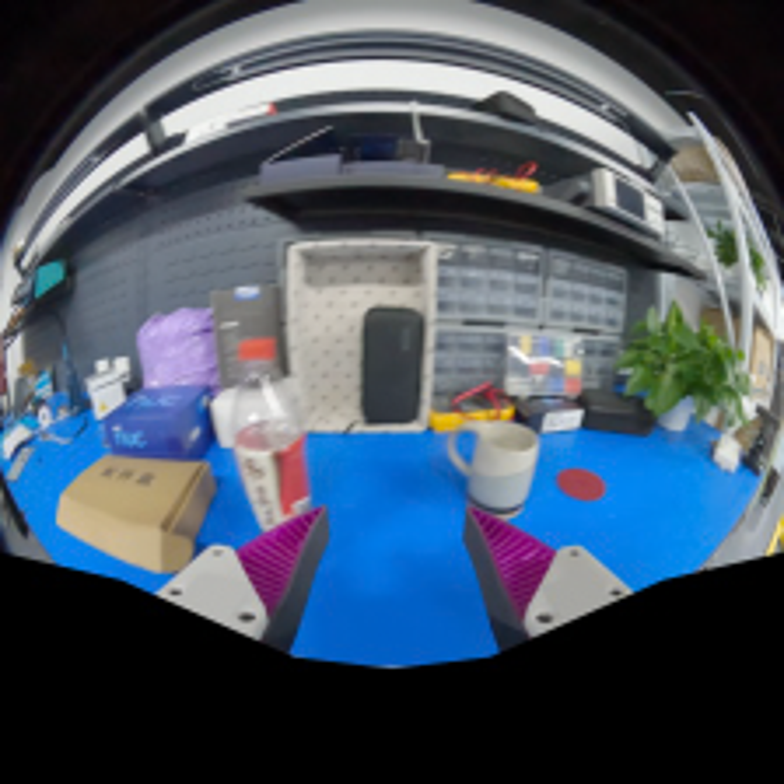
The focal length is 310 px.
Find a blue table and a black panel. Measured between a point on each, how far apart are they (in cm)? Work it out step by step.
Blue table: at (393, 544), depth ≈ 31.4 cm
Black panel: at (393, 365), depth ≈ 53.6 cm
Gap in the image plane ≈ 21.6 cm
Depth gap = 53.6 - 31.4 = 22.2 cm
Straight-line distance = sqrt(gap in the image plane^2 + depth gap^2) = sqrt(21.6^2 + 22.2^2) = 31.0 cm
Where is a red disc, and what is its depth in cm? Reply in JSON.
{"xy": [582, 484], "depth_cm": 39.4}
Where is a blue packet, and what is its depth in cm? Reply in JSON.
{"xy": [159, 425], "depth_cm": 36.7}
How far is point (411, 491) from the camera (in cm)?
40.9
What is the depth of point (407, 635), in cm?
20.0
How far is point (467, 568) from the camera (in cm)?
27.4
